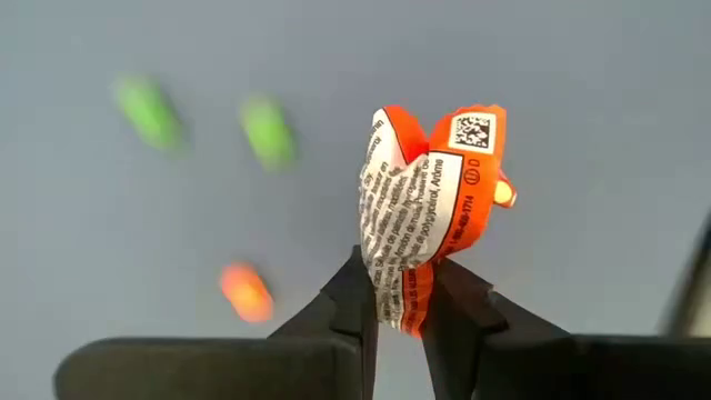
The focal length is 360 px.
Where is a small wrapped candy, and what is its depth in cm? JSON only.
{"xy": [428, 200], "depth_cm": 6.7}
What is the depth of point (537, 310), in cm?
14.3
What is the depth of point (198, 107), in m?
0.114
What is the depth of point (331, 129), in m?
0.119
